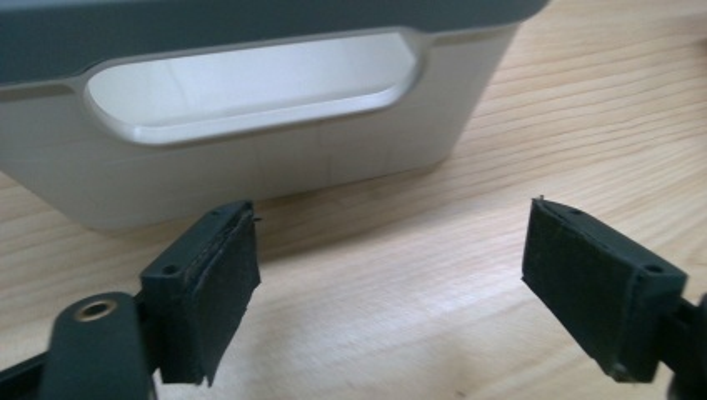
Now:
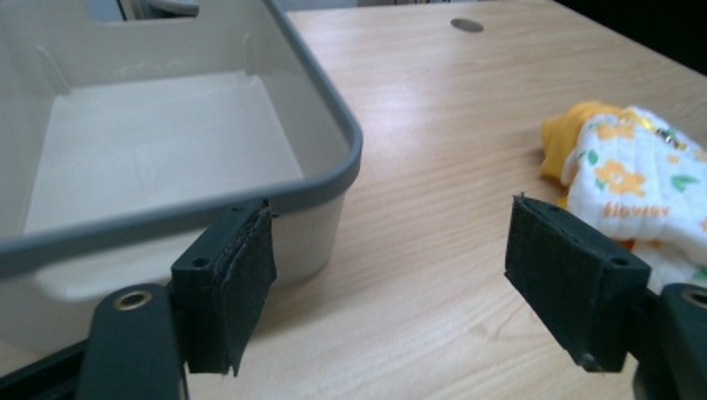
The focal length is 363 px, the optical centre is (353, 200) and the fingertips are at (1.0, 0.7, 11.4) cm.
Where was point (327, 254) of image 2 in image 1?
[452, 143]
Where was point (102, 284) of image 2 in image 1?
[183, 130]
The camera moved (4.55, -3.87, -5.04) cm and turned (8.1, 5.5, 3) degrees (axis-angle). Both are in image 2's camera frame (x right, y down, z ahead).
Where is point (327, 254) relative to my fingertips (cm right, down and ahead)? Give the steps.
Match in image 1: (452, 143)
Lens distortion: small
Corrected for the turn = (452, 143) rotated by (-8.1, -5.5, -3) degrees = (413, 191)
Disparity in x = 413 - 327 = 86 px
Pixels from centre = 413 - 353 = 60 px
Depth = (focal length · move right - pixels from centre · move ahead) / disparity = (363 · 4.55 - 60 · (-5.04)) / 86 = (1651.65 - (-302.4)) / 86 = 1954.05 / 86 = 22.7 cm
Right of the camera = (x - centre x) · depth / focal length = (327 - 353) · 22.7 / 363 = -1.6 cm
Down from the camera = (y - centre y) · depth / focal length = (254 - 200) · 22.7 / 363 = 3.4 cm
Offset = (right, down, depth) - fingertips = (-1.6, 3.4, 22.7) - (1.0, 0.7, 11.4) = (-2.6, 2.7, 11.3) cm
If I closed now, would that point be between the fingertips? no
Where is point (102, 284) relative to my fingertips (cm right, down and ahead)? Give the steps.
Match in image 1: (183, 130)
Lens distortion: small
Corrected for the turn = (183, 130) rotated by (-8.1, -5.5, -3) degrees = (139, 190)
Disparity in y = 190 - 284 = -94 px
Pixels from centre = 190 - 200 = -10 px
Depth = (focal length · move down - pixels from centre · move ahead) / disparity = (363 · (-3.87) - (-10) · (-5.04)) / (-94) = (-1404.81 - 50.4) / (-94) = -1455.21 / (-94) = 15.5 cm
Right of the camera ≈ -10.9 cm
Down from the camera ≈ 3.6 cm
Offset = (right, down, depth) - fingertips = (-10.9, 3.6, 15.5) - (1.0, 0.7, 11.4) = (-11.9, 2.9, 4.1) cm
If I closed now, would that point be between the fingertips? no
